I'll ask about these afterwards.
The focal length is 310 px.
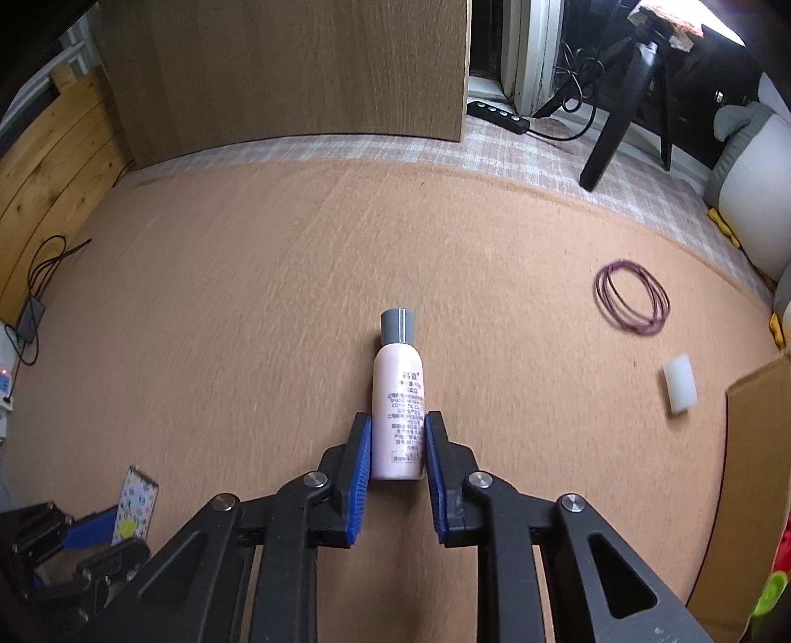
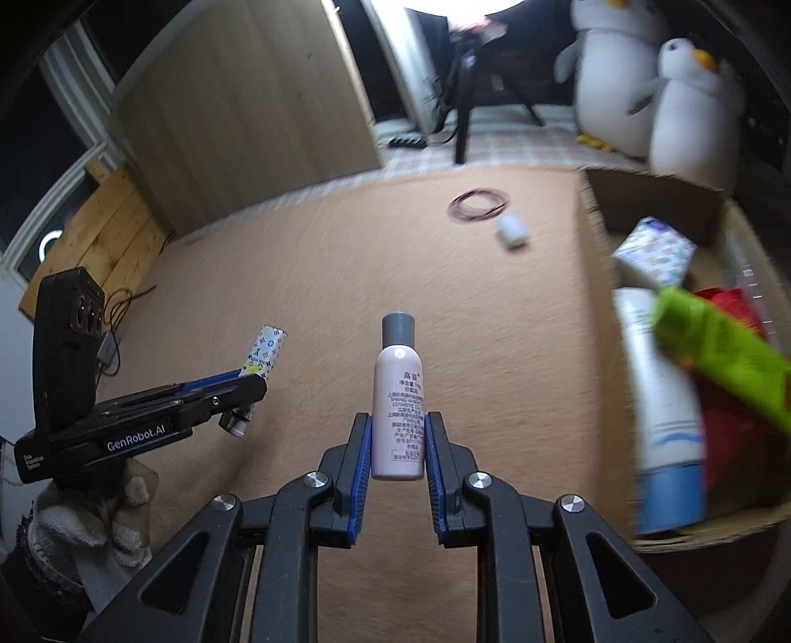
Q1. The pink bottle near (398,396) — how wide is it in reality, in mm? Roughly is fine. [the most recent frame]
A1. Somewhere near 19 millimeters.

